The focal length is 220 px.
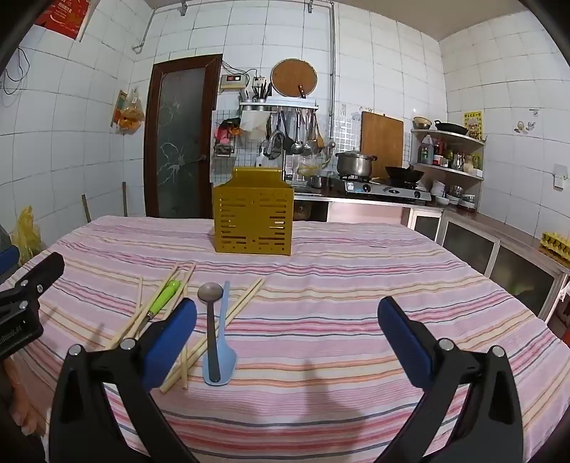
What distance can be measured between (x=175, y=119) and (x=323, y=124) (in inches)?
48.21

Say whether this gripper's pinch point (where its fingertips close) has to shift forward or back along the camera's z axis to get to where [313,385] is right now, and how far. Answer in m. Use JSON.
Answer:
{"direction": "forward", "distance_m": 0.028}

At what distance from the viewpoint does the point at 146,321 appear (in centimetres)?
20.8

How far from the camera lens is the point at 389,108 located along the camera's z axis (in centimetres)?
156.9

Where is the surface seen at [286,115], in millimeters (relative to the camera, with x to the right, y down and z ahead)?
(5, -898, 1490)

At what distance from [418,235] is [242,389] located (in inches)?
23.07

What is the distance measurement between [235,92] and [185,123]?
47.8cm

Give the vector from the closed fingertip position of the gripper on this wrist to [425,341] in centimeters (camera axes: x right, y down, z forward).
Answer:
(5.1, 0.4, -6.6)

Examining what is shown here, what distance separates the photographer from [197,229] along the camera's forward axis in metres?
0.53

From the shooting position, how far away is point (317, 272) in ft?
1.17

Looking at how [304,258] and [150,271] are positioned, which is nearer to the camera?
[150,271]

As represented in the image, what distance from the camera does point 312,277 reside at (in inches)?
13.52

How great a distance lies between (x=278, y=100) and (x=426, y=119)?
1328 mm

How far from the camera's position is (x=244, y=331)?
221mm

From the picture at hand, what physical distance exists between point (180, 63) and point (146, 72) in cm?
33.7

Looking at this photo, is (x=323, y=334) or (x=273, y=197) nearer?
(x=323, y=334)

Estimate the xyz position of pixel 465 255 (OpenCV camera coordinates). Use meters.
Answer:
(1.220, 0.143, 1.112)

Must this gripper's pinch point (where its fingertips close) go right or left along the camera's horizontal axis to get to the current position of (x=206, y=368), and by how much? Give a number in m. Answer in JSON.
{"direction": "left", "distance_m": 0.074}

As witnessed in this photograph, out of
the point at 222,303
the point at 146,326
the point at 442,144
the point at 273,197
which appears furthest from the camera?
the point at 442,144

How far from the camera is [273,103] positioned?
4.735ft

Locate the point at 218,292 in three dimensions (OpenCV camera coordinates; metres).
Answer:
(-0.091, 0.078, 0.280)

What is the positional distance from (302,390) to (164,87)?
6.989 feet

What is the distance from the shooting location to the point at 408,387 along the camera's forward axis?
14.1cm

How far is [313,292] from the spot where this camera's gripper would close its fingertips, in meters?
0.18

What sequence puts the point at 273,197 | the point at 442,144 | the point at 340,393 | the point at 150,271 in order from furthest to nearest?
the point at 442,144, the point at 273,197, the point at 150,271, the point at 340,393

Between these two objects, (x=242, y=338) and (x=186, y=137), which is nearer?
(x=242, y=338)

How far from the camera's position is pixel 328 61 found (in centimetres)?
140.2
